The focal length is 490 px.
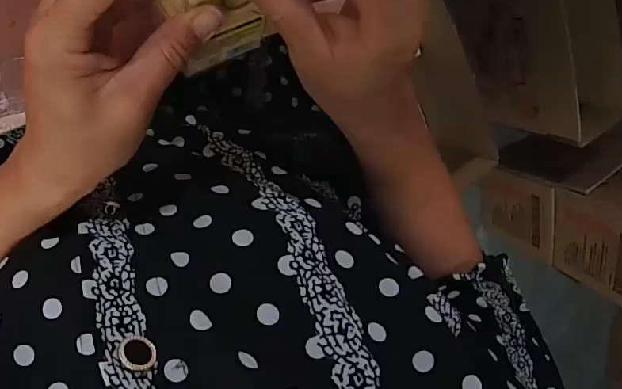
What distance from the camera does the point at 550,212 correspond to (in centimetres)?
111.5

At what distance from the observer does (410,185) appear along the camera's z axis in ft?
1.022

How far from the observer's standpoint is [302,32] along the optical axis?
0.712 feet

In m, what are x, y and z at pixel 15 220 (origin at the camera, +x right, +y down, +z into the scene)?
(-0.159, 0.019, 0.234)

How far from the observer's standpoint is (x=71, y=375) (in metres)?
0.194

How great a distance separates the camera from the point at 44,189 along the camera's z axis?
0.731 feet

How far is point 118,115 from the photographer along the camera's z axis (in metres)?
0.201

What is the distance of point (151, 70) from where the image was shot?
0.203 metres

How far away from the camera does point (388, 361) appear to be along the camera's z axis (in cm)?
22.2

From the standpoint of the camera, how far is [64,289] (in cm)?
21.2
